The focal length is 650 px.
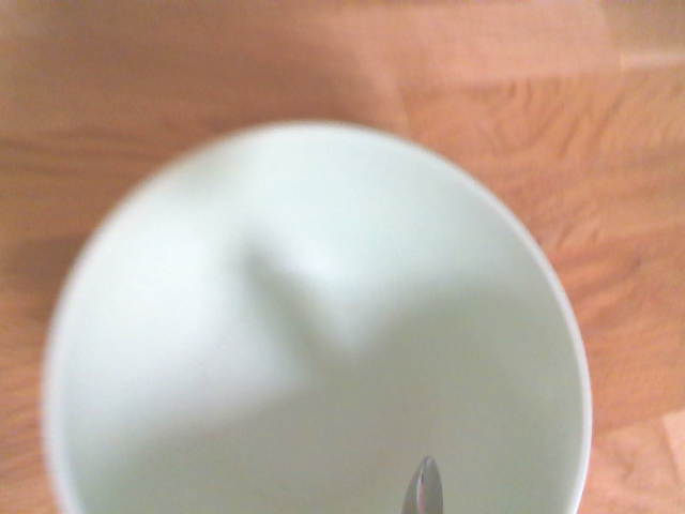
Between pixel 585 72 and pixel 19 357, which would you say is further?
pixel 585 72

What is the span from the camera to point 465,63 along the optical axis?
399 mm

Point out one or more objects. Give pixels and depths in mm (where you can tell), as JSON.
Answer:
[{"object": "spoon", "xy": [425, 489]}, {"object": "blurred bowl", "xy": [269, 322], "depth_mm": 323}]

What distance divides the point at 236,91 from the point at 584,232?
0.228m

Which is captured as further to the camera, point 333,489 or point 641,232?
point 641,232

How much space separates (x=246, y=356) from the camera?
0.317 metres

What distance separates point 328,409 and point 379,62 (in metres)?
0.200

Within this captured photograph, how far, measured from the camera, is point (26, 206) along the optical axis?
30.8 cm

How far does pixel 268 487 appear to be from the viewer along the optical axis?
0.981ft

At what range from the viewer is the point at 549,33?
16.70 inches

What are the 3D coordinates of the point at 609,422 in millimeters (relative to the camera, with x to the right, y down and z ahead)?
(158, 102, 389)

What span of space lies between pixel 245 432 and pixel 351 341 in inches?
2.70

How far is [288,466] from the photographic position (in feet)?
1.012

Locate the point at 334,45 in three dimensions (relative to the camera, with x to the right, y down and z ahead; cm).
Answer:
(-0.5, -11.8, 37.3)

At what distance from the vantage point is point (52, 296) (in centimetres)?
30.6

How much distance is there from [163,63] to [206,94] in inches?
1.04

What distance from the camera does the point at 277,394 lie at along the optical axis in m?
0.318

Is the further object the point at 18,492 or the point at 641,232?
the point at 641,232
